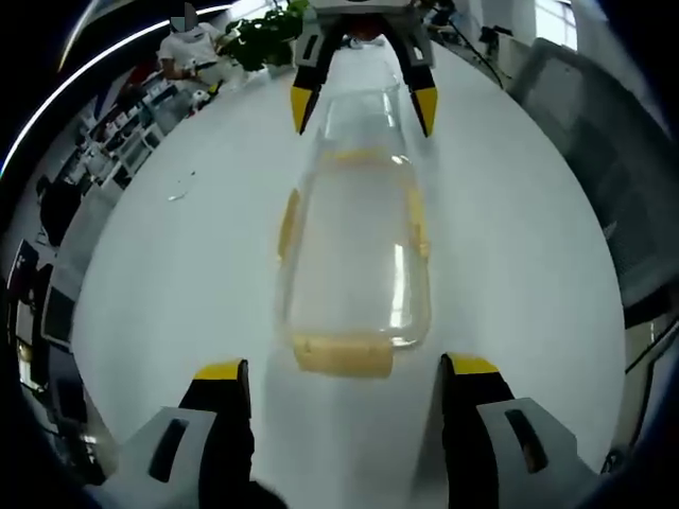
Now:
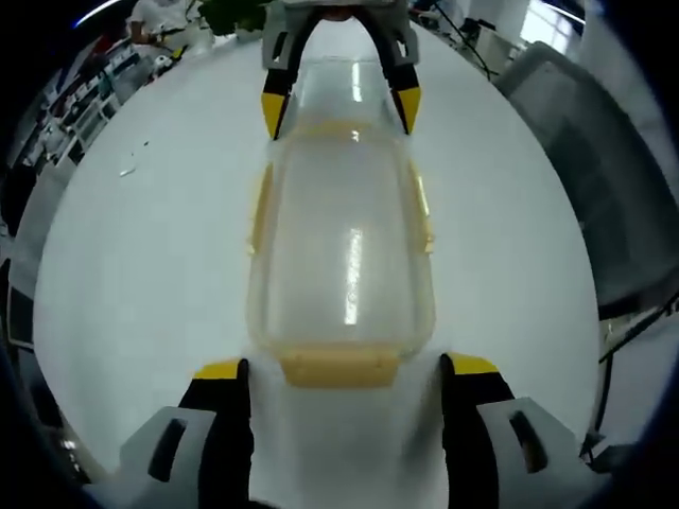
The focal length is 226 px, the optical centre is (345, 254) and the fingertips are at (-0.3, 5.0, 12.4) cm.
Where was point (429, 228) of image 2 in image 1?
[423, 235]
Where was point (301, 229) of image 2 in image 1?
[323, 240]
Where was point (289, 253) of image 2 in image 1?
[310, 260]
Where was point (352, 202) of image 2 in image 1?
[366, 216]
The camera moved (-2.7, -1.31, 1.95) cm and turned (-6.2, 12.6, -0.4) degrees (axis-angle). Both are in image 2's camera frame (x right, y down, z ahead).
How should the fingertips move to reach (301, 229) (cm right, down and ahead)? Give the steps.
Same point in image 1: (323, 240)
Lens distortion: small
Corrected for the turn = (323, 240) rotated by (6.2, -12.6, 0.4) degrees = (270, 213)
Shift in x = 270 − 301 = -31 px
Pixels from centre = 270 − 345 = -75 px
Depth = (focal length × move right − pixels from centre × move ahead) ÷ shift = (226 × (-2.7) − (-75) × 1.95) ÷ (-31) = (-610.2 − (-146.25)) ÷ (-31) = -463.95 ÷ (-31) = 15.0 cm
Right of the camera = (x − centre x) × depth ÷ focal length = (301 − 345) × 15.0 ÷ 226 = -2.9 cm
Down from the camera = (y − centre y) × depth ÷ focal length = (229 − 254) × 15.0 ÷ 226 = -1.7 cm
From the fingertips = (right, down, depth) − fingertips = (-2.9, -1.7, 15.0) − (-0.3, 5.0, 12.4) = (-2.6, -6.7, 2.6) cm
Between the fingers? no
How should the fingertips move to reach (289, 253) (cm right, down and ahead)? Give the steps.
Same point in image 1: (310, 260)
Lens distortion: small
Corrected for the turn = (310, 260) rotated by (6.2, -12.6, 0.4) degrees = (256, 235)
Shift in x = 256 − 289 = -33 px
Pixels from centre = 256 − 345 = -89 px
Depth = (focal length × move right − pixels from centre × move ahead) ÷ shift = (226 × (-2.7) − (-89) × 1.95) ÷ (-33) = (-610.2 − (-173.55)) ÷ (-33) = -436.65 ÷ (-33) = 13.2 cm
Right of the camera = (x − centre x) × depth ÷ focal length = (289 − 345) × 13.2 ÷ 226 = -3.3 cm
Down from the camera = (y − centre y) × depth ÷ focal length = (253 − 254) × 13.2 ÷ 226 = -0.1 cm
From the fingertips = (right, down, depth) − fingertips = (-3.3, -0.1, 13.2) − (-0.3, 5.0, 12.4) = (-3.0, -5.1, 0.8) cm
Between the fingers? no
